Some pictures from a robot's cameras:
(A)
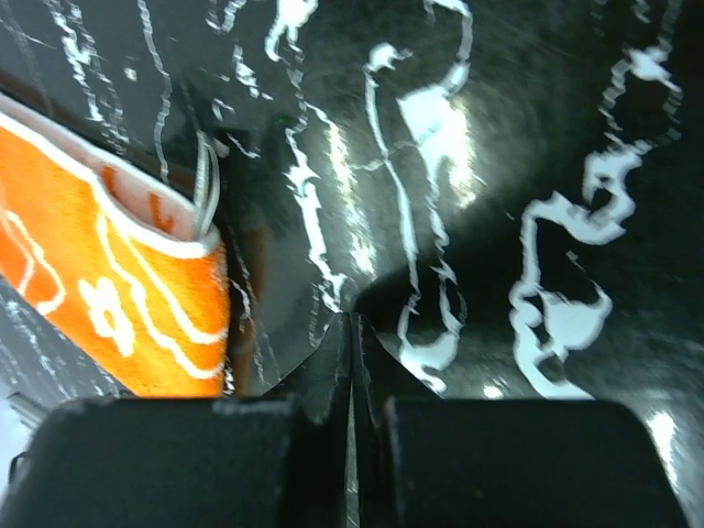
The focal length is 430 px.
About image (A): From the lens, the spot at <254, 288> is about 17.7 centimeters away.
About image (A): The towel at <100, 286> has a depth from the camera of 22.0 centimeters.
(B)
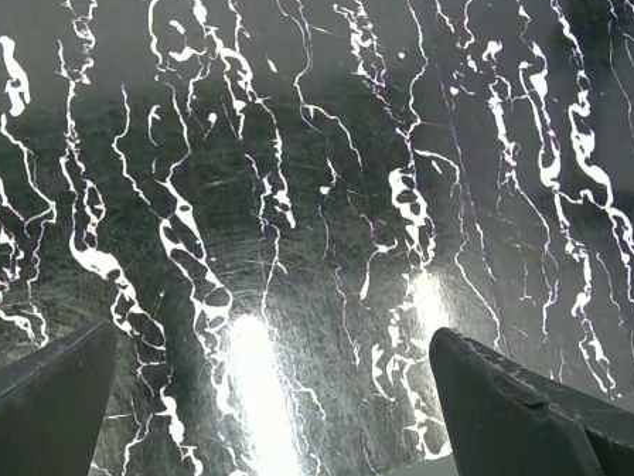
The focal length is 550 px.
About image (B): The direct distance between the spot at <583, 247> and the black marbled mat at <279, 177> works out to 24.8 centimeters.
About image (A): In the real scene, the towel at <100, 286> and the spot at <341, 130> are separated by 16.8 centimeters, point to point.
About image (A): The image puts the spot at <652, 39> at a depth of 7.8 centimeters.
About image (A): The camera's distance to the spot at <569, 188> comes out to 9.6 centimeters.
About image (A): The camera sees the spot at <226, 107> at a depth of 14.2 centimeters.
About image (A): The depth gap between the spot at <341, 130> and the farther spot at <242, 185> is 3.2 centimeters.
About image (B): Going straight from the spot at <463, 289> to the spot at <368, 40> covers 19.7 centimeters.
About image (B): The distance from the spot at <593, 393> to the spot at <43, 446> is 42.4 centimeters.
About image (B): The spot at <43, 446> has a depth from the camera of 9.8 centimeters.
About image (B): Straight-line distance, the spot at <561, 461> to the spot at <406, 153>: 34.2 centimeters.
